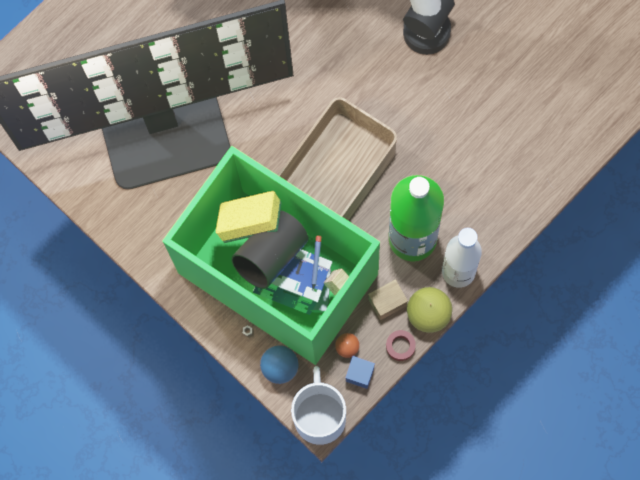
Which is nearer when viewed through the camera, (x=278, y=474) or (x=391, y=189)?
(x=391, y=189)

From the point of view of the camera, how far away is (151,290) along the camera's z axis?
8.784 feet

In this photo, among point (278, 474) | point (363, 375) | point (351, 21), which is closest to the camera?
point (363, 375)

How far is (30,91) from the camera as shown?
239.3cm

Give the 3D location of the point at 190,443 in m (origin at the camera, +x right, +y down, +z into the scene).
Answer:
(-0.278, 0.437, 3.206)

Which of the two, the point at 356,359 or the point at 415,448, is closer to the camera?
the point at 356,359

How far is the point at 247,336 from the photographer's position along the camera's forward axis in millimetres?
2650

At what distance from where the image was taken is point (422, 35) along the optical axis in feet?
8.899

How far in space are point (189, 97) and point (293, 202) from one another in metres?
0.264

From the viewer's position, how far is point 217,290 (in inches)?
101.36

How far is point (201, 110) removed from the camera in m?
2.755

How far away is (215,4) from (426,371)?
0.942 m

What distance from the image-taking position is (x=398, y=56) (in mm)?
2784

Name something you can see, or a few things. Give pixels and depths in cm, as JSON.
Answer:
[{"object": "bottle", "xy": [415, 217], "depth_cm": 244.0}]

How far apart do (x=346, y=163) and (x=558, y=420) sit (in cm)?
84.5

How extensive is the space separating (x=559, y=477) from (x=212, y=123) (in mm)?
1091

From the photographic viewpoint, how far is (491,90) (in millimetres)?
2761

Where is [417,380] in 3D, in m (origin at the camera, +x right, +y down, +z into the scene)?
(0.211, 0.304, 3.229)
